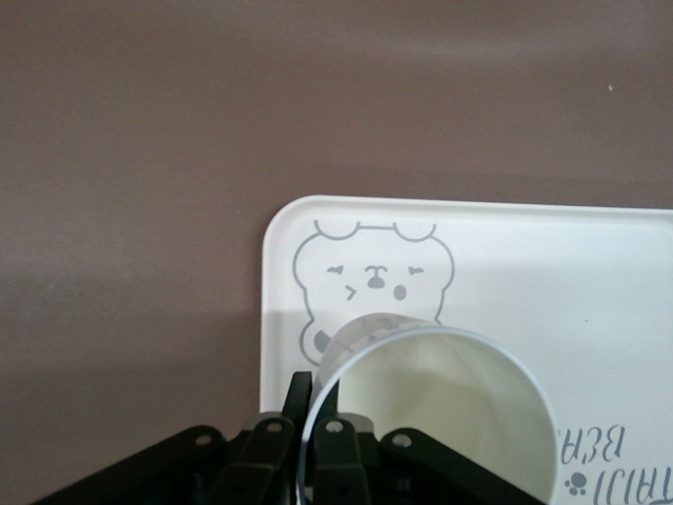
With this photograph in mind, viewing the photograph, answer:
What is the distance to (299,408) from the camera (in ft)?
0.45

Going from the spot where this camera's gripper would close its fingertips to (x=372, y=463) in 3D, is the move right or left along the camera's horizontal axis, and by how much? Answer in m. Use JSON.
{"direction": "right", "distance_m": 0.019}

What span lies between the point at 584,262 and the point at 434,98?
15.1 cm

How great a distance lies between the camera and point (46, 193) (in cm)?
23.5

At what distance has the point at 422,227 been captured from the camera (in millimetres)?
261

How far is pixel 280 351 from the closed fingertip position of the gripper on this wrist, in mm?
85

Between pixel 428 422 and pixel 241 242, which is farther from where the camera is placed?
pixel 241 242

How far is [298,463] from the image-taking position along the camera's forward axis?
0.12 m

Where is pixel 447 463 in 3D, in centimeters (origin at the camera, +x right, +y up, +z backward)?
(2.7, -5.2, -10.3)

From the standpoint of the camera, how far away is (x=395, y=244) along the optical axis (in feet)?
0.85

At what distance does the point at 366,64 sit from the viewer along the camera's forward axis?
10.42 inches

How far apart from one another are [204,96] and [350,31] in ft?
0.34

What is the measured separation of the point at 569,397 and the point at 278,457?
241 millimetres

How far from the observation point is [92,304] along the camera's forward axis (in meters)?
0.23

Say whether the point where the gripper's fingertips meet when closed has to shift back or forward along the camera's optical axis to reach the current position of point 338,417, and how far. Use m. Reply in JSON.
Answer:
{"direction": "back", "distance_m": 0.037}

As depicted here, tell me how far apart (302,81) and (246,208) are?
0.292ft

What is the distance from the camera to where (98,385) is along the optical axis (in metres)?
0.23

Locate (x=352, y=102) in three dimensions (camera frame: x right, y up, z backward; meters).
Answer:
(0.008, 0.100, -0.262)

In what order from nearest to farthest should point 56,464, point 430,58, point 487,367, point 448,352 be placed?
1. point 487,367
2. point 448,352
3. point 56,464
4. point 430,58

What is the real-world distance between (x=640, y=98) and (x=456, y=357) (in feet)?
0.82

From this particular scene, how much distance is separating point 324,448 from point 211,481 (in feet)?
0.10

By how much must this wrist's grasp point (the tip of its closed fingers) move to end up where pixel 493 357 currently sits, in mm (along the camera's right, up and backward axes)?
(75, 20, -6)

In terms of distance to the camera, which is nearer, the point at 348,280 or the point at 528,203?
the point at 348,280

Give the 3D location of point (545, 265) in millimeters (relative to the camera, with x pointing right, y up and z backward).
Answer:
(138, -6, -272)

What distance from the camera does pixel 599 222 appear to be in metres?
0.28

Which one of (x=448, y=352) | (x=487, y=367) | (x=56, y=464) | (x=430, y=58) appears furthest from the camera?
(x=430, y=58)

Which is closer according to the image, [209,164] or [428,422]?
[428,422]
